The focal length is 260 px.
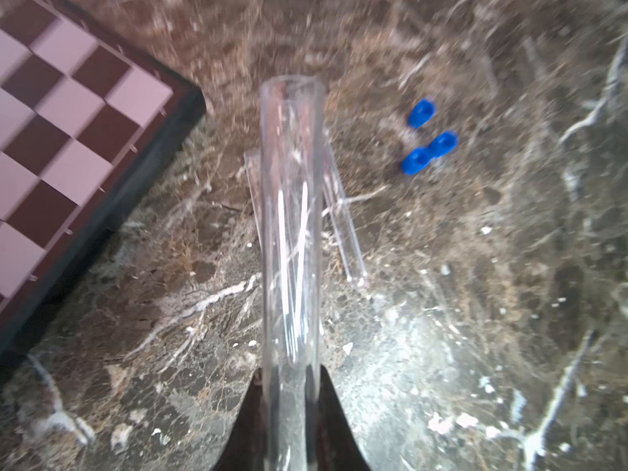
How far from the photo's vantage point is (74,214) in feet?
0.495

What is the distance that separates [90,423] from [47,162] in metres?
0.163

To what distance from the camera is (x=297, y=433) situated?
0.218 ft

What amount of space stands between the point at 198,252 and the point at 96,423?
122 millimetres

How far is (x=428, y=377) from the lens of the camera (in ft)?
0.696

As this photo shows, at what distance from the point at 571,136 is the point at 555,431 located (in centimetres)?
23.9

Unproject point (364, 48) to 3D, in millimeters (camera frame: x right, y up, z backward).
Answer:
(45, 163, -248)

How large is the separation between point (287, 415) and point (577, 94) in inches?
14.99

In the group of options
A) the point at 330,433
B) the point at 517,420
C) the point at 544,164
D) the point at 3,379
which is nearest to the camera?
the point at 330,433

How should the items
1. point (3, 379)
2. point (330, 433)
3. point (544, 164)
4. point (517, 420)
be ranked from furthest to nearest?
1. point (544, 164)
2. point (517, 420)
3. point (3, 379)
4. point (330, 433)

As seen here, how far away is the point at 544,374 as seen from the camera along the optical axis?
23.1cm

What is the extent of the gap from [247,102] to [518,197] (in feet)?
0.815

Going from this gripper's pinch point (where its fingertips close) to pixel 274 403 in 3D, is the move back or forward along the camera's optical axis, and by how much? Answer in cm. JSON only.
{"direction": "back", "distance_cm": 2.4}

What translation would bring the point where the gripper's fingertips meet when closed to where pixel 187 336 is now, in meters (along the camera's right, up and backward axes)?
(-0.079, -0.019, -0.085)

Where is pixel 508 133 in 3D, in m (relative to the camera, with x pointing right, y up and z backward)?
(0.176, 0.088, -0.263)

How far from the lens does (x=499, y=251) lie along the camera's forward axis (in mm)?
241

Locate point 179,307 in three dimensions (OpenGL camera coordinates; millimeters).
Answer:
(-98, -49, -182)

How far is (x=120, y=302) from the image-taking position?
0.174 meters

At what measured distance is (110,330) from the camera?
0.170m

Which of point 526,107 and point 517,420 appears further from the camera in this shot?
point 526,107

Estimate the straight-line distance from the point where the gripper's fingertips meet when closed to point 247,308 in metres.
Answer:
0.103

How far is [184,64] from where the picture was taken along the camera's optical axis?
21.1 cm

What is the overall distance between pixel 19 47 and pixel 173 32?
109mm

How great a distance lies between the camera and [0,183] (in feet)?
0.472

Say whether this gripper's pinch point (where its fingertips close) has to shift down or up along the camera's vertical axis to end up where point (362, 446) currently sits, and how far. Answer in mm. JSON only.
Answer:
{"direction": "down", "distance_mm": 91}

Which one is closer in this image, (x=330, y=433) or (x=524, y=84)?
(x=330, y=433)

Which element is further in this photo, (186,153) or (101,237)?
(186,153)
